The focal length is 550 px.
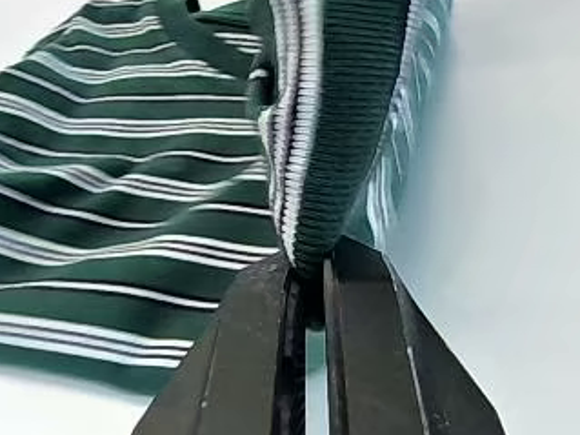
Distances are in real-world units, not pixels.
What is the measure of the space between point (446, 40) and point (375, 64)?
22.3 centimetres

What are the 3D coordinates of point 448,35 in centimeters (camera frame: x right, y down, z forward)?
(8.0, -9.2, 28.4)

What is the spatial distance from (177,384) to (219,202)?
152 mm

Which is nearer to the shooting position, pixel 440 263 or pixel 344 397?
pixel 344 397

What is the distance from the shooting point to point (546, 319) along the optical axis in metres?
0.172

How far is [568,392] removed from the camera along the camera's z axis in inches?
6.15

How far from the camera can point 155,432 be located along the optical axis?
0.196ft

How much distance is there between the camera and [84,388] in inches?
7.22

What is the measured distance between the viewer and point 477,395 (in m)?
0.063

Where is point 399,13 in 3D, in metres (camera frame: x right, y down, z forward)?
(0.015, -0.028, 0.077)

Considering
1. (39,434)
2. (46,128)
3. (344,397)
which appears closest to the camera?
(344,397)

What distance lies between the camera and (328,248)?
84 mm

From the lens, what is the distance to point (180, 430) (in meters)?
0.059

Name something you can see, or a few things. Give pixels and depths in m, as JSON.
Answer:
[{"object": "shirt", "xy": [60, 179], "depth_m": 0.253}]

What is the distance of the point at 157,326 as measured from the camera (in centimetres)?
18.4

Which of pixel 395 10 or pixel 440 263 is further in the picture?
pixel 440 263

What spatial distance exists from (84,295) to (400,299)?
0.515ft

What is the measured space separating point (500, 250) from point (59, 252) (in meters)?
0.175
